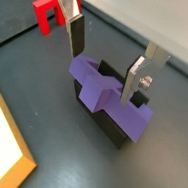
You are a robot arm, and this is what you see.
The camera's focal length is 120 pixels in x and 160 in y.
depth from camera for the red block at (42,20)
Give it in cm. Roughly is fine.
It's roughly 35 cm from the lens.
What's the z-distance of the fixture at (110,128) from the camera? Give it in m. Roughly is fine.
The depth is 0.20 m.
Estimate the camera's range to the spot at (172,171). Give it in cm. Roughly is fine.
That's 19 cm.
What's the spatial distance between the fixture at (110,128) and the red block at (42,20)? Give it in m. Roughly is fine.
My estimate is 0.32 m.
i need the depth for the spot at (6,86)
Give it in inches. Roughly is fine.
The camera is 11 in from the spot at (6,86).
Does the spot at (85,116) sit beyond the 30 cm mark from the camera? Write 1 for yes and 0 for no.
0
